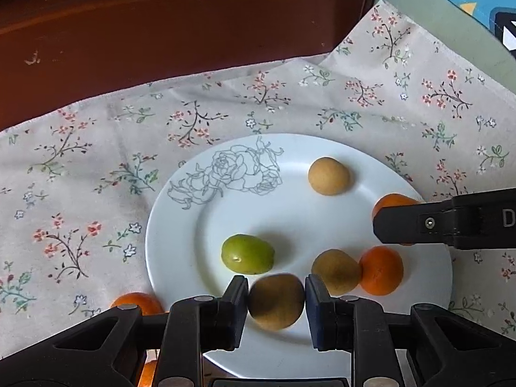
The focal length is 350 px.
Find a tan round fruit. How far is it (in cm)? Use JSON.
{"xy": [328, 176], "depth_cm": 24.8}
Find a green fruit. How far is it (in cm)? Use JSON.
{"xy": [247, 253], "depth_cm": 19.7}
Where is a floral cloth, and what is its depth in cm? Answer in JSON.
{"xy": [44, 180], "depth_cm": 23.4}
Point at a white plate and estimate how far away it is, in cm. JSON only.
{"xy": [180, 232], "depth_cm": 21.4}
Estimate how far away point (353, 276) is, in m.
0.197
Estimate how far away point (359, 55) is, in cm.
38.7
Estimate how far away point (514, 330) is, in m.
0.201
